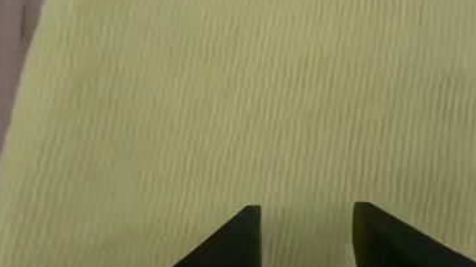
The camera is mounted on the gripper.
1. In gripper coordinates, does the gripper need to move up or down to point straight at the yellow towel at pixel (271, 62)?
In the end effector's frame, pointing straight at the yellow towel at pixel (271, 62) requires the gripper to move up.
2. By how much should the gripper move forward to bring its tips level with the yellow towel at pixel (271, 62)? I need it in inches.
Measured along the approach axis, the fingertips are short of the yellow towel at pixel (271, 62) by 1.5 in.
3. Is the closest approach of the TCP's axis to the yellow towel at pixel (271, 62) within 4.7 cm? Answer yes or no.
yes
